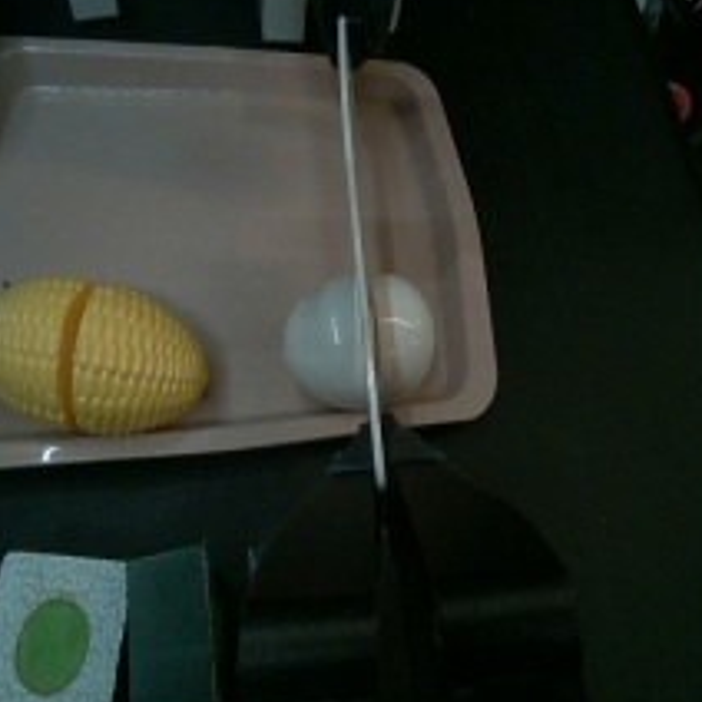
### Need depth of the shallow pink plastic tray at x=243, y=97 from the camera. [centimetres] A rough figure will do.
The shallow pink plastic tray at x=243, y=97 sits about 23 centimetres away.

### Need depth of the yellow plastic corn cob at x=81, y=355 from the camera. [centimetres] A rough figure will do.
The yellow plastic corn cob at x=81, y=355 sits about 14 centimetres away.

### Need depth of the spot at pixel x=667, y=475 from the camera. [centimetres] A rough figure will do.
The spot at pixel x=667, y=475 sits about 20 centimetres away.

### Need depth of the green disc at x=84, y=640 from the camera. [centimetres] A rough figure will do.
The green disc at x=84, y=640 sits about 12 centimetres away.

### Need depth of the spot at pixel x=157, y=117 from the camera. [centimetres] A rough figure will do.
The spot at pixel x=157, y=117 sits about 22 centimetres away.

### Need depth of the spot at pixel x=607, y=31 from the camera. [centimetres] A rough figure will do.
The spot at pixel x=607, y=31 sits about 29 centimetres away.

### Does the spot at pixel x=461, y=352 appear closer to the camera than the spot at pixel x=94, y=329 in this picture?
no

